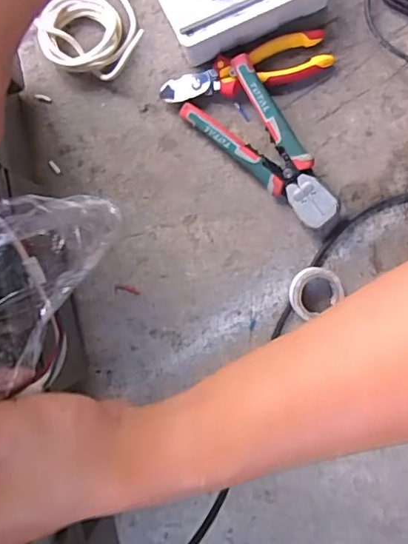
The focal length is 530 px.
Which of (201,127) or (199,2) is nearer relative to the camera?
(199,2)

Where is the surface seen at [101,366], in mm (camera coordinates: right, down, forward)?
(-104, 90, 612)

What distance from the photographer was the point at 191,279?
0.599 metres

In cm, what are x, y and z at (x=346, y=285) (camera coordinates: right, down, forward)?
(15.8, 1.1, 58.9)

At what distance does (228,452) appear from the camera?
0.303m

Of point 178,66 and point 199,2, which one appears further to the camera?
point 178,66

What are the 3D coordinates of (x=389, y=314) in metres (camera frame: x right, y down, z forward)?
(0.101, 0.021, 0.292)

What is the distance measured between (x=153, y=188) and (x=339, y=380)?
0.373m

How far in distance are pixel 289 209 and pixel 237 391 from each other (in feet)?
1.022

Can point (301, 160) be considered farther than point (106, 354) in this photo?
No

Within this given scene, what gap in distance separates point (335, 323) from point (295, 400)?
0.151ft

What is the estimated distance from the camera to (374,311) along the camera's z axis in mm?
298

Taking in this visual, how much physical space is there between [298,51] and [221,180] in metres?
0.181

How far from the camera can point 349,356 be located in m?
0.294

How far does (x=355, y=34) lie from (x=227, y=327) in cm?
36.9

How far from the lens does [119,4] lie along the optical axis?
0.605m

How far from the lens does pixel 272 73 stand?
1.864ft

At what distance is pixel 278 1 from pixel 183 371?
410 millimetres

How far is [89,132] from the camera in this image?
0.615 m

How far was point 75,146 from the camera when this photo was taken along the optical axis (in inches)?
24.31

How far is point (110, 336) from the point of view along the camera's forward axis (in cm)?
61.0
